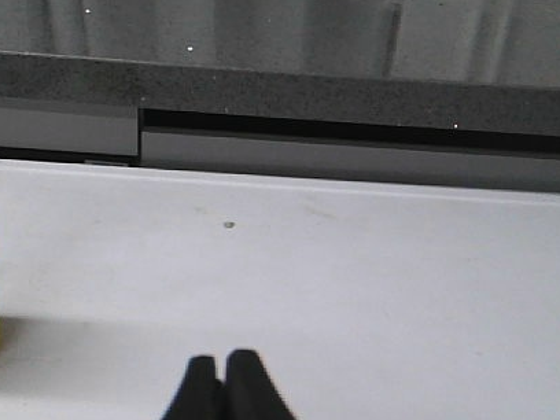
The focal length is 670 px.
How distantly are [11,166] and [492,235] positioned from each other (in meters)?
0.396

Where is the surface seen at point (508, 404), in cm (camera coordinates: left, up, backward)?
(-12.0, -10.2, -36.9)

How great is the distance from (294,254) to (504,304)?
141mm

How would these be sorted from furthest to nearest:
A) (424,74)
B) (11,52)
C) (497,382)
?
(424,74) → (11,52) → (497,382)

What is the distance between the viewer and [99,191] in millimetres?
540

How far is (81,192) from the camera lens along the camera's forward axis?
53.4cm

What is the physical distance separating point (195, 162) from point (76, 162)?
0.107m

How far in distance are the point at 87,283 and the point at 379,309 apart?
0.187 m

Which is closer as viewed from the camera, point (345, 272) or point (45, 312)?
point (45, 312)

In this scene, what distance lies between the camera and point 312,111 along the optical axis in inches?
22.03

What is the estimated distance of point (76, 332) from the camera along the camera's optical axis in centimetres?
38.1

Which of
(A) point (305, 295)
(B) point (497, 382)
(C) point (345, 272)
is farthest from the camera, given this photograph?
(C) point (345, 272)

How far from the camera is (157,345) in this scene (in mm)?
381

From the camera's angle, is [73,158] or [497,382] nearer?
[497,382]

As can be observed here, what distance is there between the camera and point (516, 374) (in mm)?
392

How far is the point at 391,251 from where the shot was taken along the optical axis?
49.8 cm

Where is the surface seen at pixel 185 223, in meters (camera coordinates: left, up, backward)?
(0.071, -0.010, -0.509)

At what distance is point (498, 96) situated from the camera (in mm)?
560

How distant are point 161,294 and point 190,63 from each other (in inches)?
8.20

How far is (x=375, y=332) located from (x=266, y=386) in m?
0.321

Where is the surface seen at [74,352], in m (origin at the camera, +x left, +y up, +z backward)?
(0.114, -0.079, -0.367)

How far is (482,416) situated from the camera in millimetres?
358

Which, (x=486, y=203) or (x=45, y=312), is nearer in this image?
(x=45, y=312)
